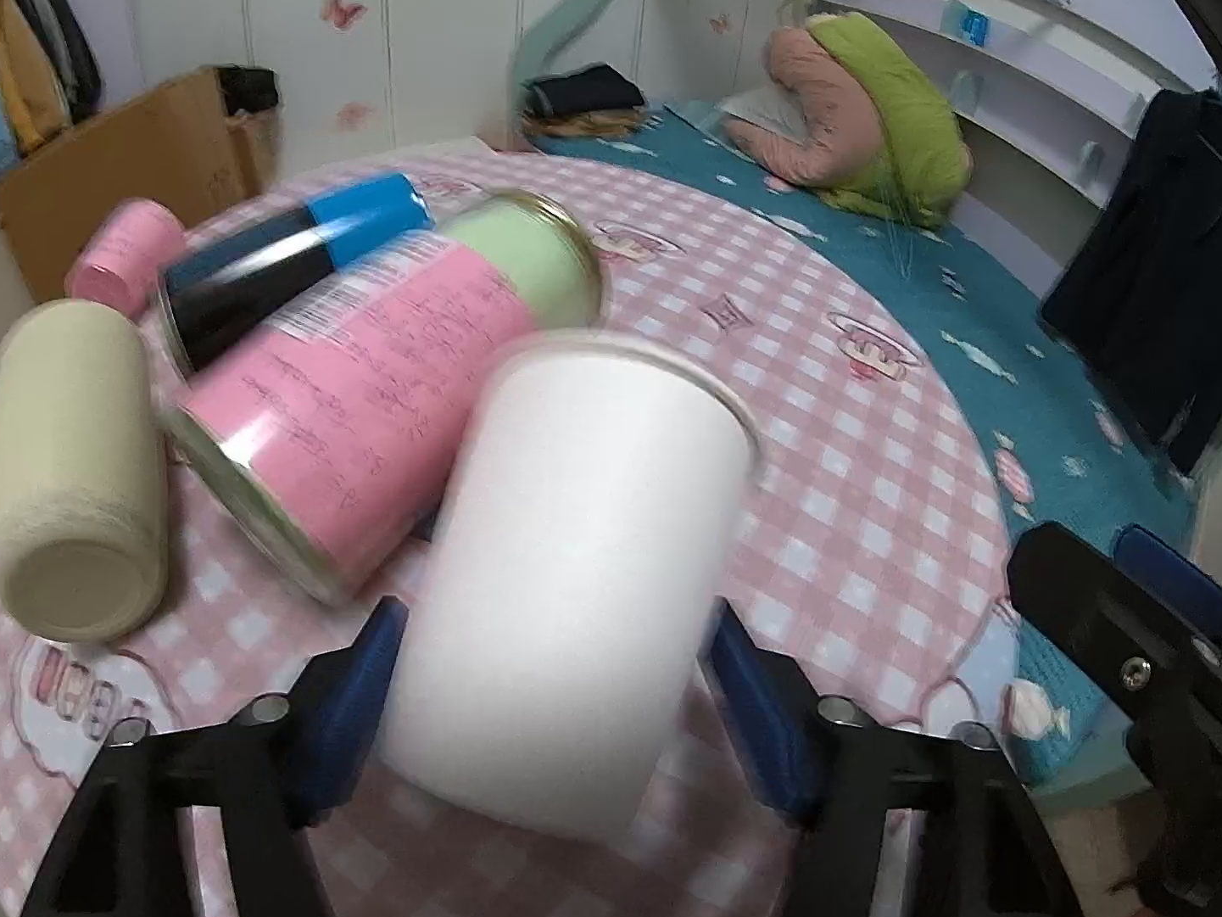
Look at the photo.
Operator: Across, is the white paper cup located at (605, 466) bigger than 0.1 meters? (yes/no)
Robot: no
Operator: Of the cardboard box located at (168, 149) and the white paper cup located at (605, 466), which has the smaller depth? Tell me briefly.
Robot: Should be the white paper cup.
Operator: Quick check: how far is the cardboard box located at (168, 149) from the white paper cup located at (605, 466)? Tell me briefly.
Robot: About 0.969 meters.
